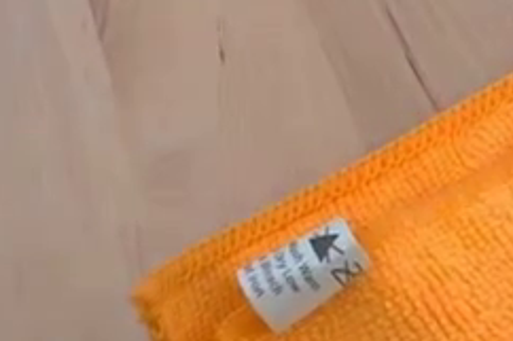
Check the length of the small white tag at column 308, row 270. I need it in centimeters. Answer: Around 2.1 centimeters
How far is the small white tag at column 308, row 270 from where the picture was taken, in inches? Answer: Around 4.6 inches
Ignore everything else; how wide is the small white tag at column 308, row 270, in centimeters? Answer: Around 1.1 centimeters
